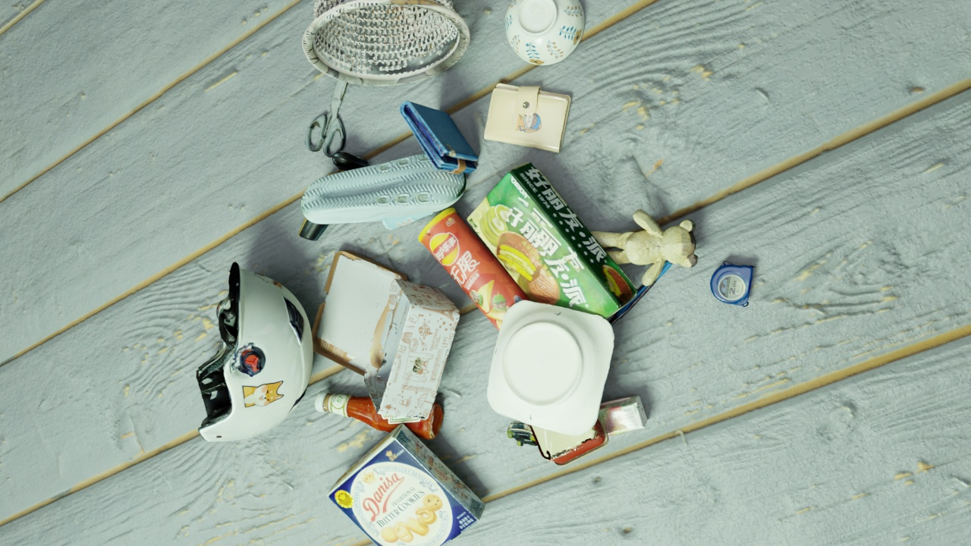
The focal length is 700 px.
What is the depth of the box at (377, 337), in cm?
106.2
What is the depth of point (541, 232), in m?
0.940
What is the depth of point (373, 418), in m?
1.065
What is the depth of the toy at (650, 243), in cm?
95.7
